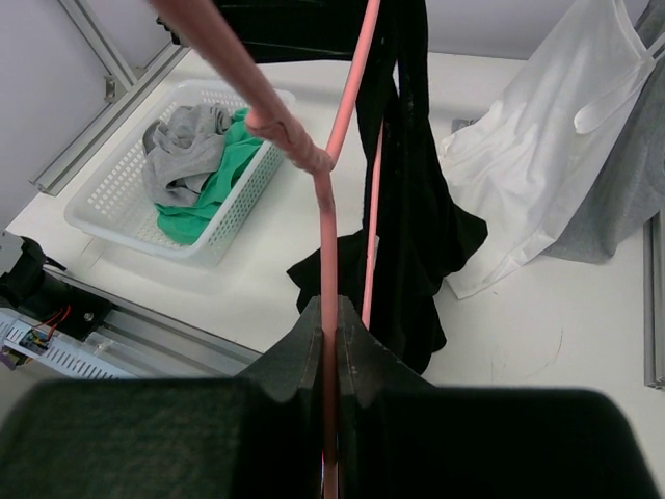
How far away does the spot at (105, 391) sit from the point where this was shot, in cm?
3.4 cm
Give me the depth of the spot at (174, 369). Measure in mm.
556 mm
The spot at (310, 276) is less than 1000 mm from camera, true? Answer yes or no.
yes
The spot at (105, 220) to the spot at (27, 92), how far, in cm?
36.0 cm
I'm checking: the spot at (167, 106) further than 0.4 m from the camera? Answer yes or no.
yes
